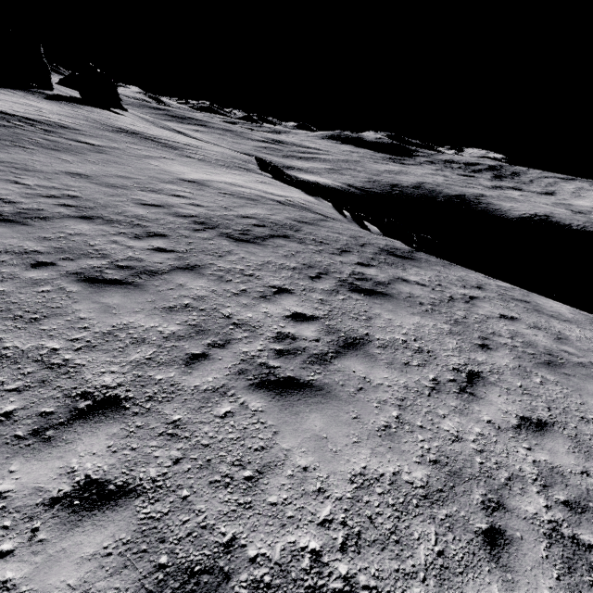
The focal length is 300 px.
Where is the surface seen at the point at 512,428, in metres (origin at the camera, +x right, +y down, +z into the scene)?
(3.24, 1.98, 4.45)

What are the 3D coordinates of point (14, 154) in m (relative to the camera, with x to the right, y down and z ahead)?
(-11.81, -5.95, 12.41)

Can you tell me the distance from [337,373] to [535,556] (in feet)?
9.32

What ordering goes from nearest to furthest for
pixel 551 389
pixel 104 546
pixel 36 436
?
pixel 104 546
pixel 36 436
pixel 551 389

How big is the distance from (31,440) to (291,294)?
4.81 metres

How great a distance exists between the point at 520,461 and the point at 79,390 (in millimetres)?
5745

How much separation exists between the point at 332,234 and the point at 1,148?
48.1ft

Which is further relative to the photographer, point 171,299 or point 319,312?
point 319,312

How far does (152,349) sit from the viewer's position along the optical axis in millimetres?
4453

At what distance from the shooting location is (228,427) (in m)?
3.58

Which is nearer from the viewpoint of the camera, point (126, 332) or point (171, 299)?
point (126, 332)

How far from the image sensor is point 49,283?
541 centimetres

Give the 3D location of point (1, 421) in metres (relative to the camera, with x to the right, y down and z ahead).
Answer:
(-3.13, 1.32, 3.15)

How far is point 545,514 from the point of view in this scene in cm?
338

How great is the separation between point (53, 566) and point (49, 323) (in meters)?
3.36

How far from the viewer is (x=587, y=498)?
3.66 metres

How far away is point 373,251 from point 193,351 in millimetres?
7981

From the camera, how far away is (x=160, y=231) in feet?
28.1

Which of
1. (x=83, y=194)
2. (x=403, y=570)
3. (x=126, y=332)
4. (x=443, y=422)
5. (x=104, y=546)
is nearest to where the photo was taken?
(x=104, y=546)

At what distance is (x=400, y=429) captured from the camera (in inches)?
159

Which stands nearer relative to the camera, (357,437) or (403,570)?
(403,570)

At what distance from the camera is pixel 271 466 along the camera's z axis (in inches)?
129

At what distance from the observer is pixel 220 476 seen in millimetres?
3078
